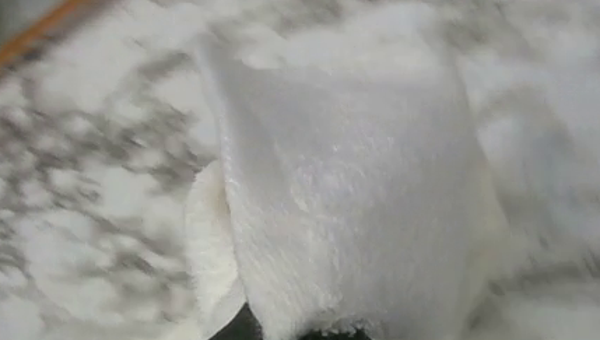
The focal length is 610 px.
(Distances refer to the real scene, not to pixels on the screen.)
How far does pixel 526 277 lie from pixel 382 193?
7.80 inches

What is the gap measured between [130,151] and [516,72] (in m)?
0.289

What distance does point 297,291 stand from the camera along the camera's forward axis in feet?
0.392

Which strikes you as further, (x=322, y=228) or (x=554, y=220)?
(x=554, y=220)

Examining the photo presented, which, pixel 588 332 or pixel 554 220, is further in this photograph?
pixel 554 220

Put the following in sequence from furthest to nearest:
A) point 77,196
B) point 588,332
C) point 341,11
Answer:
1. point 77,196
2. point 341,11
3. point 588,332

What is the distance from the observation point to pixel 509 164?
32.3cm

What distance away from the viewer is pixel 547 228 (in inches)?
11.95

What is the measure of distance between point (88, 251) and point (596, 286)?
13.95 inches

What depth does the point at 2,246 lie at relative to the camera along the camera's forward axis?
520 millimetres

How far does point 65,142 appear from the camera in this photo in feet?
1.691

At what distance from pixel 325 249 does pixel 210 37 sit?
368 mm

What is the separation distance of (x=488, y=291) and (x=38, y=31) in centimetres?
44.0

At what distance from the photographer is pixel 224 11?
465 millimetres

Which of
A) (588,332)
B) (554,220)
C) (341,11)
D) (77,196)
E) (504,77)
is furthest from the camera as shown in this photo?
(77,196)

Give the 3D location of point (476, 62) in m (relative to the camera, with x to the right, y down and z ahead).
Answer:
(0.102, -0.062, 0.350)

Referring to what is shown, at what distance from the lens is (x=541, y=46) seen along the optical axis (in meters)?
0.334

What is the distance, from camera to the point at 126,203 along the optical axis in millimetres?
460

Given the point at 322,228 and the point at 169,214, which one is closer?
the point at 322,228

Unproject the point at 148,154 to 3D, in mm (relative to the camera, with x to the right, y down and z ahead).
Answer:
(-113, -11, 462)

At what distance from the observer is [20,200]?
1.718 feet

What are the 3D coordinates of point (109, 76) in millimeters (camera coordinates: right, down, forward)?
(-156, -76, 512)

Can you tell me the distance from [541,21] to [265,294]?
0.931 feet
